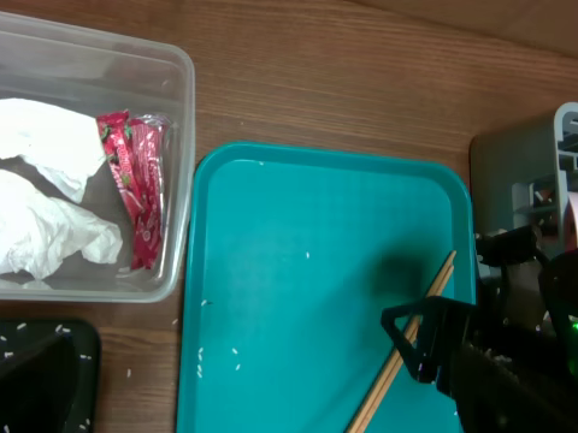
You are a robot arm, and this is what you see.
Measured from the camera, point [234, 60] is 404 mm away.
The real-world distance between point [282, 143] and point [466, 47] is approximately 278 mm.
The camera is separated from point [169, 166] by 332 mm.
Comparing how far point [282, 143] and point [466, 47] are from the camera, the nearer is point [282, 143].
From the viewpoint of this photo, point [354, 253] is 406 mm away.
